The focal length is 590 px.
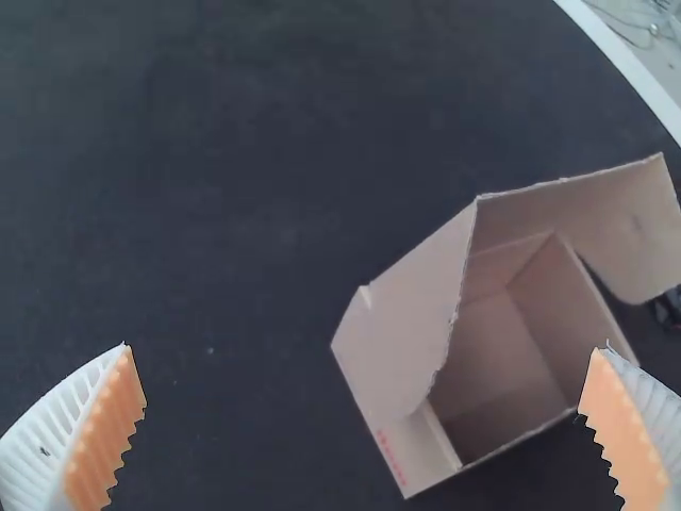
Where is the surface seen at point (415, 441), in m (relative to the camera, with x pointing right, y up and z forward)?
(0.030, -0.107, 0.345)

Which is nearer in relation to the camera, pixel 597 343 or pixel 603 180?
pixel 603 180

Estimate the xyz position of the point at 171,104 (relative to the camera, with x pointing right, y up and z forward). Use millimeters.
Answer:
(-188, 155, 518)

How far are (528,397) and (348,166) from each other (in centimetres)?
26.0

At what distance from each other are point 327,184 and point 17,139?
1.005ft

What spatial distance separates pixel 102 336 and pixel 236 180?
0.599 feet

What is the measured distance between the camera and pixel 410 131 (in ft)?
1.918

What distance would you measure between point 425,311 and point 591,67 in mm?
694

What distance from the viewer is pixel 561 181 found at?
26.3 cm

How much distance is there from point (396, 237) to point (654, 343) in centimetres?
28.7

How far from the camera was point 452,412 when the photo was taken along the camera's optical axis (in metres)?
0.426

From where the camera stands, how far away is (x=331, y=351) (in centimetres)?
42.8

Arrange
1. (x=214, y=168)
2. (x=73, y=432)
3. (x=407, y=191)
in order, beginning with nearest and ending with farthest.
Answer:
1. (x=73, y=432)
2. (x=214, y=168)
3. (x=407, y=191)

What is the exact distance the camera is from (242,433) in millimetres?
376

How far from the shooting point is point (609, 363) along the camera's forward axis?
115mm

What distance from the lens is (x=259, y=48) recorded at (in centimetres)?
59.7

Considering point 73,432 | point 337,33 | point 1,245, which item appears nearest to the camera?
point 73,432

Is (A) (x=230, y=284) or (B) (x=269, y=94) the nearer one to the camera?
(A) (x=230, y=284)

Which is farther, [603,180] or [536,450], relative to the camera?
[536,450]

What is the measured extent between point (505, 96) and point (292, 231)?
35.0 centimetres

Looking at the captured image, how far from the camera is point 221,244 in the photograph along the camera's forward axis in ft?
1.481

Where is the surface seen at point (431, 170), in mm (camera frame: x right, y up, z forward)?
(62, 92, 560)

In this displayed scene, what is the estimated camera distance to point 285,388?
403 mm
